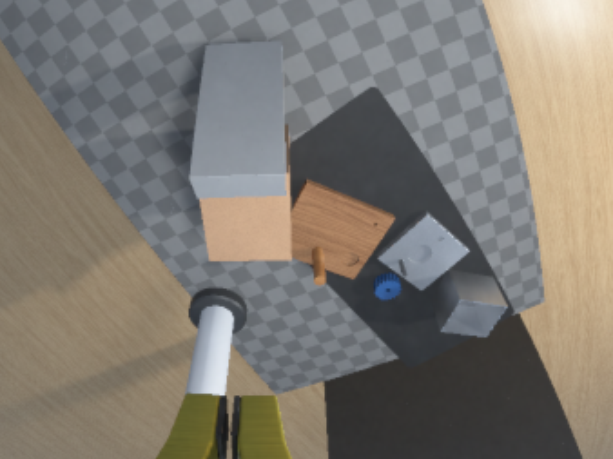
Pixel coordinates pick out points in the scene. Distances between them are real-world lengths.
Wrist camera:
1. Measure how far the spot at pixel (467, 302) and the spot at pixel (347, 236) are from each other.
~250 mm.
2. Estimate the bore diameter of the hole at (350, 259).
~25 mm.
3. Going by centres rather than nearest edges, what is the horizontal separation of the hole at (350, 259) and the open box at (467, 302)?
~200 mm.
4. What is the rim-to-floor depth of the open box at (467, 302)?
~65 mm.
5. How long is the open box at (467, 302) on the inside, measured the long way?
~80 mm.
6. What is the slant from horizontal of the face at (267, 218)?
~0°.
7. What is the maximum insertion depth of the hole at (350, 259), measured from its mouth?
~5 mm.
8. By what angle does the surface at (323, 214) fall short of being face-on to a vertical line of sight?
~0°.
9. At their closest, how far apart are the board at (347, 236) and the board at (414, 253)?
~13 mm.
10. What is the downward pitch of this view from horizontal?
~55°.
